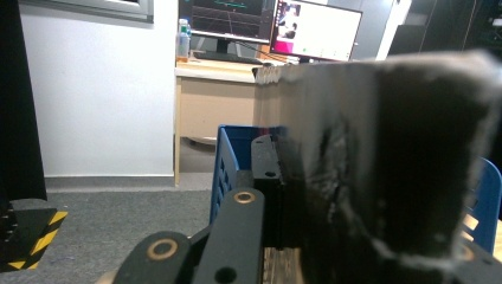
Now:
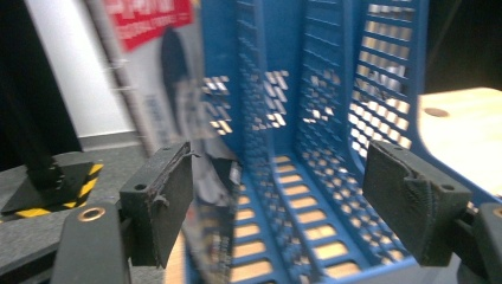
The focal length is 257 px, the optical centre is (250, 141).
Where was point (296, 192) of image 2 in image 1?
out of view
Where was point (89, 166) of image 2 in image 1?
[50, 213]
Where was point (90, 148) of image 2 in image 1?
[56, 190]
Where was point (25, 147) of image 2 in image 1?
out of view
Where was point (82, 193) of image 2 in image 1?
[35, 249]
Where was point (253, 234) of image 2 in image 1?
out of view
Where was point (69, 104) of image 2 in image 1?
[43, 141]
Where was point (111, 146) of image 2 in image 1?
[81, 189]
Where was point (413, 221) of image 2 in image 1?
on the gripper
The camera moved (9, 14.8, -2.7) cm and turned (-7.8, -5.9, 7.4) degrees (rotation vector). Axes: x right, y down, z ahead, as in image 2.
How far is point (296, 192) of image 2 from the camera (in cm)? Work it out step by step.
In image 1: out of view, so can't triangulate
Estimated depth ≈ 34.7 cm
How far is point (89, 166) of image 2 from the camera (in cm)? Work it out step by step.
In image 1: (50, 213)
Lens distortion: small
Without the rotation = (50, 213) rotated by (7.8, 5.9, -7.4) degrees = (102, 194)
Shift in y = 194 - 166 = 28 px
Pixels from centre = 194 - 141 = 53 px
Depth = (focal length · move down - pixels from centre · move ahead) / shift = (257 · 14.8 - 53 · (-2.7)) / 28 = (3803.6 - (-143.1)) / 28 = 3946.7 / 28 = 141.0 cm
